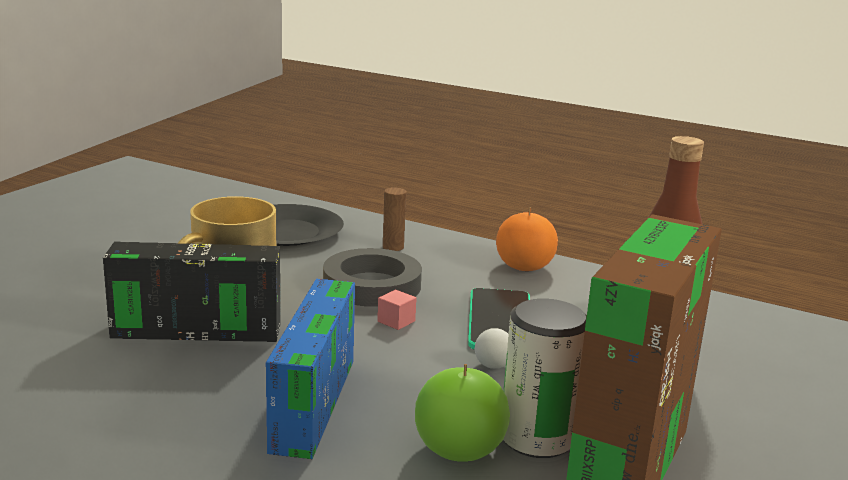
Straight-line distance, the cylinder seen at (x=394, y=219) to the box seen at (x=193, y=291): 12.9 inches.
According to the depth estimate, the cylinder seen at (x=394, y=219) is 46.6 inches from the camera.
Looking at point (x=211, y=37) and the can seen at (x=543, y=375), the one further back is point (x=211, y=37).
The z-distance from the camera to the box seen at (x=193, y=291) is 36.6 inches.
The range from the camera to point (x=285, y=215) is 50.6 inches.
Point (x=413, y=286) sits 41.9 inches from the camera.
